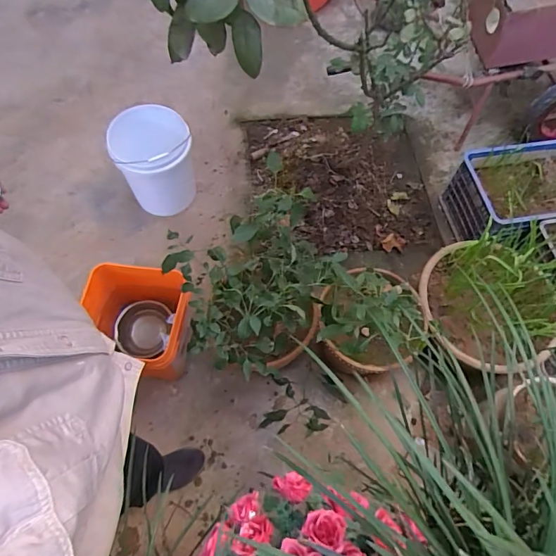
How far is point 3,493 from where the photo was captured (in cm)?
24.3

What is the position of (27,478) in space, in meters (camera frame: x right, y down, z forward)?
(-0.155, 0.124, 0.254)

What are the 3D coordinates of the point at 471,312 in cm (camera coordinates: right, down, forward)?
(61.3, 11.0, 130.2)

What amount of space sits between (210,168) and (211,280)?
1031 millimetres

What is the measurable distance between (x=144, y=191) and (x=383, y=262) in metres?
1.073

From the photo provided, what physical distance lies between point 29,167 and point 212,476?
1.645 metres

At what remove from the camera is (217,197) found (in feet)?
5.843

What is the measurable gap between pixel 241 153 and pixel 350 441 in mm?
1321

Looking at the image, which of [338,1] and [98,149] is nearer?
[98,149]

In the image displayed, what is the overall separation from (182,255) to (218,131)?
3.844 feet

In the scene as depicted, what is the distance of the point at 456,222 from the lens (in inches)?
67.74

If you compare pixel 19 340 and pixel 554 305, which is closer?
pixel 19 340

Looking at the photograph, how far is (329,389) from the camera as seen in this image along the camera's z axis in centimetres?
146.9

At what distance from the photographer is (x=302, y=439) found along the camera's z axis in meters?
1.378

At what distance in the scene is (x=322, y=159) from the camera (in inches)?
73.55

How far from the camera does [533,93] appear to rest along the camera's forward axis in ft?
6.689

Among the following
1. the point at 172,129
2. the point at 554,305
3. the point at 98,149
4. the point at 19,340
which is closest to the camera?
the point at 19,340

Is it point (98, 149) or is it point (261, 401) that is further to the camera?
point (98, 149)

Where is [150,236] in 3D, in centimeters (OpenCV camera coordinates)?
(-54.0, -17.7, 173.6)

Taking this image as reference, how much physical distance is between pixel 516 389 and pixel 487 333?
0.189m

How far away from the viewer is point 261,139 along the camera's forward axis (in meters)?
1.946

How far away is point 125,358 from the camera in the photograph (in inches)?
25.54

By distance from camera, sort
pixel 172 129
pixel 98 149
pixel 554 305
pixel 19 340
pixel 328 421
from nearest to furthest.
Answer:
pixel 19 340 → pixel 554 305 → pixel 328 421 → pixel 172 129 → pixel 98 149
